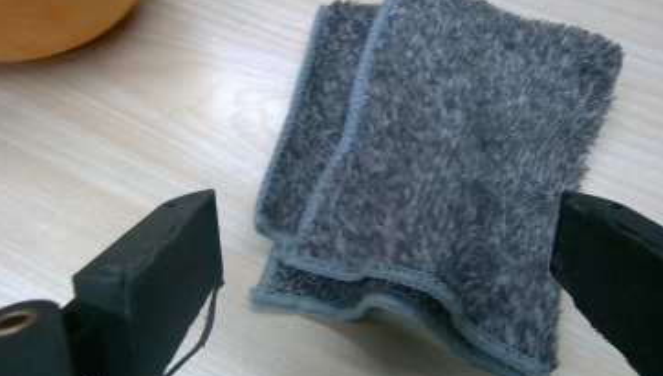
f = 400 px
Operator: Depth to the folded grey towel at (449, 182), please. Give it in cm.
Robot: Maybe 13.1 centimetres.
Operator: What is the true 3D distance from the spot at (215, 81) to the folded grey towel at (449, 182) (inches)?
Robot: Looks like 5.2 inches.
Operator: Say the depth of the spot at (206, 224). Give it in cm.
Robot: 8.9 centimetres.
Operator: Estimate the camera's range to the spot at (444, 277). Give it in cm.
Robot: I'd estimate 11.4 centimetres.
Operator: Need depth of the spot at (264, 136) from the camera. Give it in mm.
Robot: It's roughly 190 millimetres from the lens.
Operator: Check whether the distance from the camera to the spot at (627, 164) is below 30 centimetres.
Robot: yes
